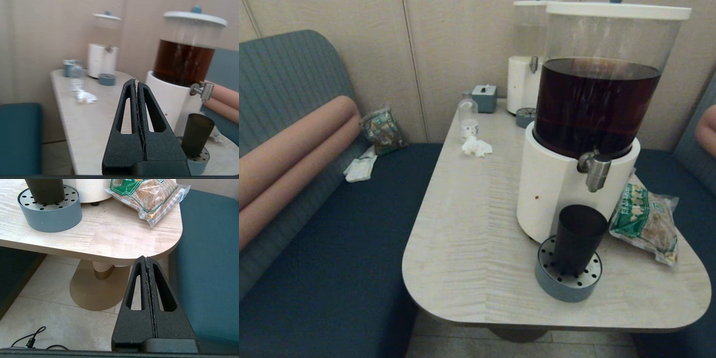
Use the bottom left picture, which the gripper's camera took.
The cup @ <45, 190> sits thirty-one centimetres from the camera.
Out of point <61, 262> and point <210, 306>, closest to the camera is point <210, 306>.
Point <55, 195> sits thirty-two centimetres from the camera.
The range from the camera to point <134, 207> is thirty-seven centimetres.
